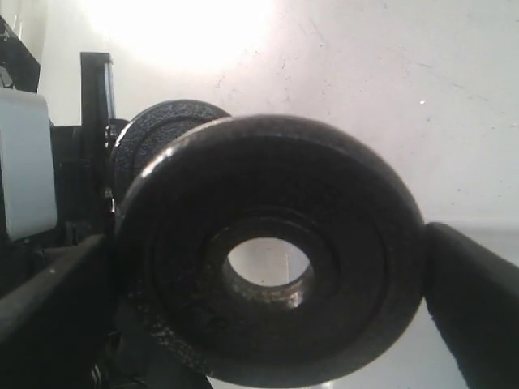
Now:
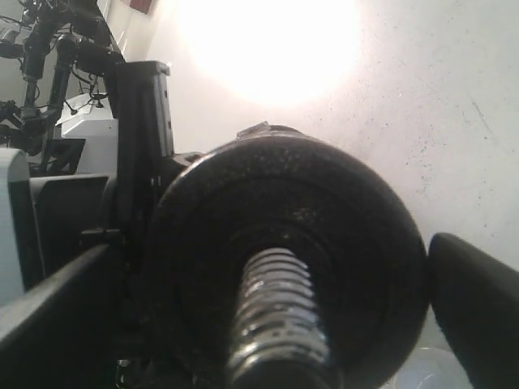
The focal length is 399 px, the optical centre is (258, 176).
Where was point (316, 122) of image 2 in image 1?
[205, 73]
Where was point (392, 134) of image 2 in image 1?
[260, 69]
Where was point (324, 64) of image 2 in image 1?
[204, 20]
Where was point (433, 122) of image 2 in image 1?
[286, 53]
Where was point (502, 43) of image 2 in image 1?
out of view
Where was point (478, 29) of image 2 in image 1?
out of view
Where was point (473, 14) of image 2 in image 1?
out of view
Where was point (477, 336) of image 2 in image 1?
on the gripper
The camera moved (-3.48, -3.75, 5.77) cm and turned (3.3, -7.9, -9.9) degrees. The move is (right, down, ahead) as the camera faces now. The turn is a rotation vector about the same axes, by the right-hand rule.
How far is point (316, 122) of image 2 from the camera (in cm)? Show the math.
In image 1: (205, 73)
Lens distortion: small
With the camera's turn undone = (205, 73) rotated by (-3.3, 7.9, 9.9) degrees = (277, 95)
Shift in x = 277 - 316 = -39 px
Pixels from centre = 277 - 258 = 19 px
Depth = (focal length * move right - pixels from centre * move ahead) / shift = (399 * (-3.48) - 19 * 5.77) / (-39) = (-1388.52 - 109.63) / (-39) = -1498.15 / (-39) = 38.4 cm
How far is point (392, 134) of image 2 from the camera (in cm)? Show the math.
In image 1: (260, 69)
Lens distortion: small
With the camera's turn undone = (260, 69) rotated by (-3.3, 7.9, 9.9) degrees = (331, 99)
Shift in x = 331 - 392 = -61 px
Pixels from centre = 331 - 258 = 73 px
Depth = (focal length * move right - pixels from centre * move ahead) / shift = (399 * (-3.48) - 73 * 5.77) / (-61) = (-1388.52 - 421.21) / (-61) = -1809.73 / (-61) = 29.7 cm
